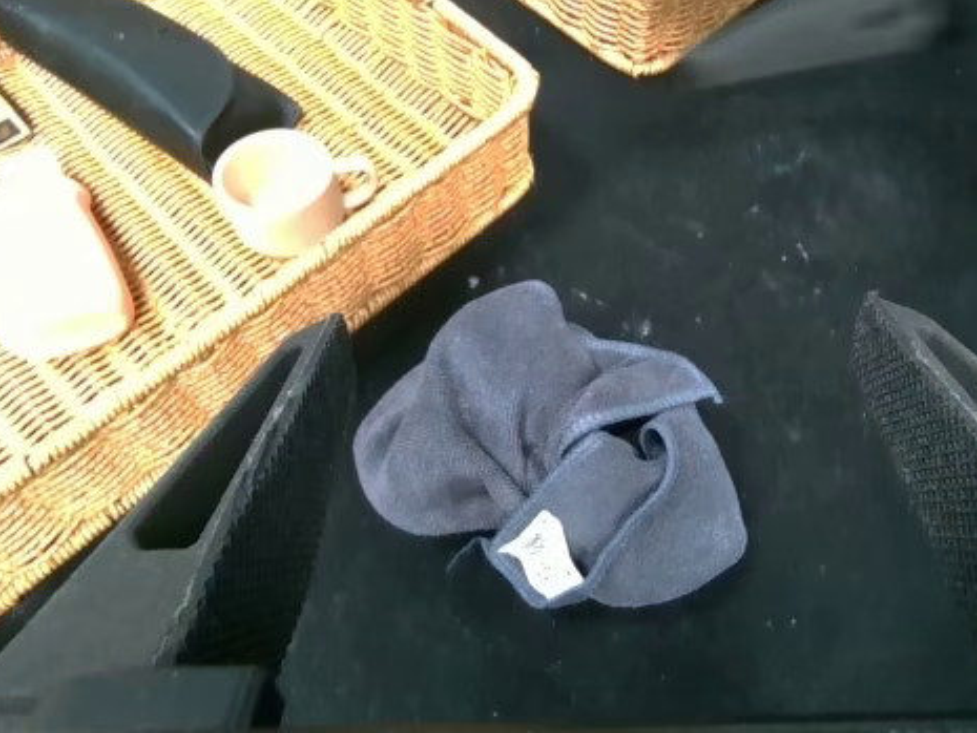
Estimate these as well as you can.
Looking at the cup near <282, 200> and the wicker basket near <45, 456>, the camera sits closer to the wicker basket.
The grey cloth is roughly 0.149 metres across.
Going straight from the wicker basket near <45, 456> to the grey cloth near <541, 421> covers 0.179 metres.
